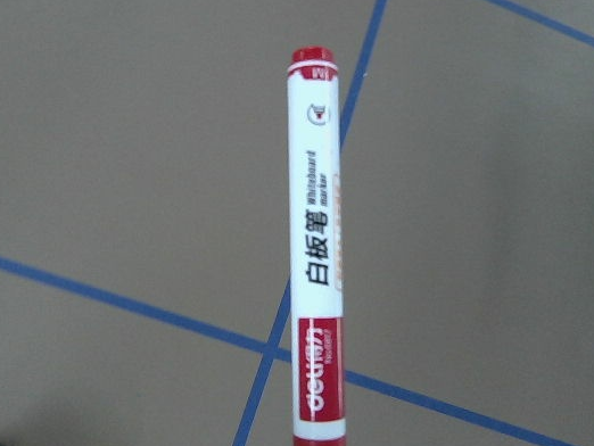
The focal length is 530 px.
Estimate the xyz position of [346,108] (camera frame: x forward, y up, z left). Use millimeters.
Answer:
(485, 105, -45)

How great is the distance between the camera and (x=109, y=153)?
17.29 inches

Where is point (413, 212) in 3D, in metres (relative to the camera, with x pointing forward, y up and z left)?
(0.492, 0.010, -0.108)

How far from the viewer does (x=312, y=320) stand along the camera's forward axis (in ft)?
0.47

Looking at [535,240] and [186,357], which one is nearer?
[186,357]

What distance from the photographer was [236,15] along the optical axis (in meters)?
0.47

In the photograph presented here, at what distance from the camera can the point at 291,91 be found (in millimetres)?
150

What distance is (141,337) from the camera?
437 mm

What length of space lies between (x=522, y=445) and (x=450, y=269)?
0.589 feet

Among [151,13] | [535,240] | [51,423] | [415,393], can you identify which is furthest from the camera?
[535,240]

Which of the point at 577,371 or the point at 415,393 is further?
the point at 577,371

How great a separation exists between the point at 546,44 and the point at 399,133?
183 millimetres

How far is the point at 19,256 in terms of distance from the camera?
1.382 feet

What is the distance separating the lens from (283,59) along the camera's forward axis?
0.47 m

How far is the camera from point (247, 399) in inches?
17.80

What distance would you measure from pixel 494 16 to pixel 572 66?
0.10m

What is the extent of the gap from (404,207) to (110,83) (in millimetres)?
281

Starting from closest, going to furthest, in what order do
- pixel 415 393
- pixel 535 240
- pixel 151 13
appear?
pixel 151 13 < pixel 415 393 < pixel 535 240

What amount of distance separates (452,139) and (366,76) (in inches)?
3.96

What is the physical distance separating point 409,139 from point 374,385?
22.6cm

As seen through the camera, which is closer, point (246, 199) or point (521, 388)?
point (246, 199)

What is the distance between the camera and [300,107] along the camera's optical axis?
5.84 inches

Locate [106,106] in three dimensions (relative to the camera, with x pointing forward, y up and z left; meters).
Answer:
(0.440, 0.098, 0.161)
